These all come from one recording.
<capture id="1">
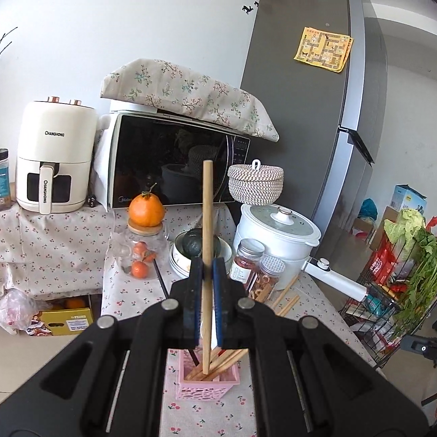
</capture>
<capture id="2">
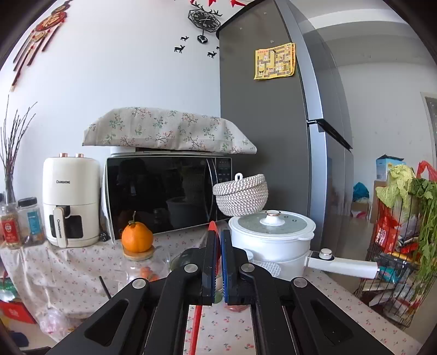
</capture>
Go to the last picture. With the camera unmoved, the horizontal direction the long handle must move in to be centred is left.
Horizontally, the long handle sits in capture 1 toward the left.
